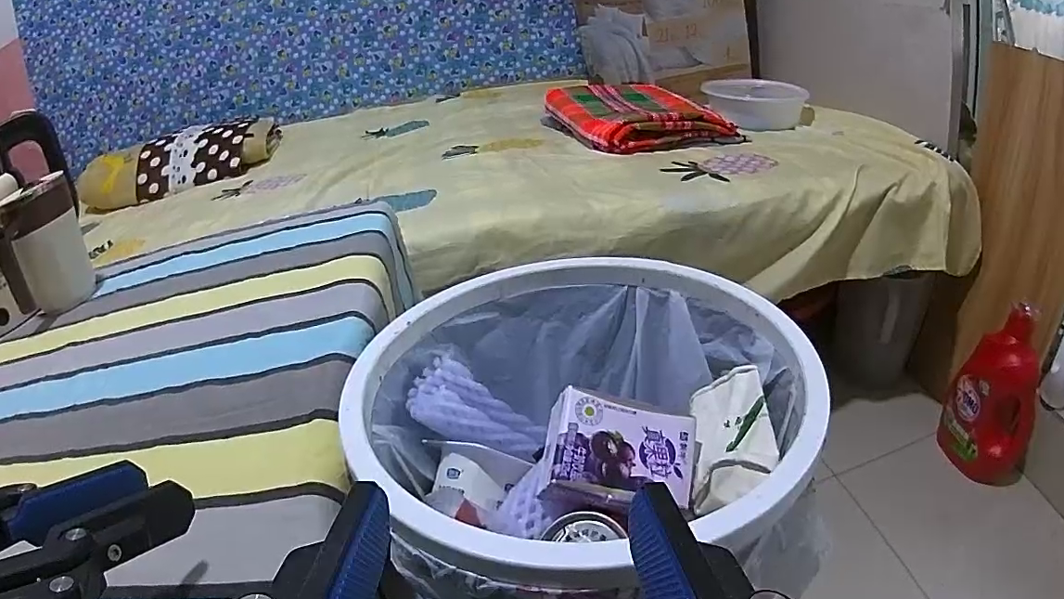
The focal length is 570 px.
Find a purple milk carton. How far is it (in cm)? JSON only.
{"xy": [608, 446], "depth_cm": 26.0}
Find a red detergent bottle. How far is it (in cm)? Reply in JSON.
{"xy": [989, 408], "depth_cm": 64.9}
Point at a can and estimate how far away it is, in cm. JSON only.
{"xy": [582, 526], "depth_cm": 25.1}
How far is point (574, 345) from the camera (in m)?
0.372
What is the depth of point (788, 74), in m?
1.093
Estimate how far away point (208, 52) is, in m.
1.239
